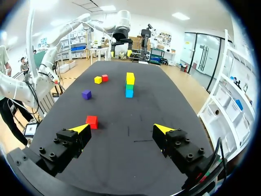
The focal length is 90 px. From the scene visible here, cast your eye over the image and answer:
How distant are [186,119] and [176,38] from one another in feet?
17.18

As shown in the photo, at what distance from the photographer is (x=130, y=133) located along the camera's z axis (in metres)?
0.24

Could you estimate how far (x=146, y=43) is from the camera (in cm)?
220.5

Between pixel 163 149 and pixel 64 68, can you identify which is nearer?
pixel 163 149

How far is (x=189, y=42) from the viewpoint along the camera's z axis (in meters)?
3.02

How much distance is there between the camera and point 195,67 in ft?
10.13

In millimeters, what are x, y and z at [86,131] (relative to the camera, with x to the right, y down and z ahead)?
(-45, 42, 88)

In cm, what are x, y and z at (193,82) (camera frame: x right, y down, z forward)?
(279.6, -54.4, 269.8)

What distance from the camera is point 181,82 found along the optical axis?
2436 mm

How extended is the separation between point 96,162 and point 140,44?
4118 mm

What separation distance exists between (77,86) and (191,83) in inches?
137.41

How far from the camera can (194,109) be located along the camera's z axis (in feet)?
4.71

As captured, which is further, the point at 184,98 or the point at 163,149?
the point at 184,98

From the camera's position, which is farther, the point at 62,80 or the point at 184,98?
the point at 62,80

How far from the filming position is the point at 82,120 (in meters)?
0.26

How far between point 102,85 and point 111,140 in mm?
305

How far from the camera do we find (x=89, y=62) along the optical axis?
3278 mm
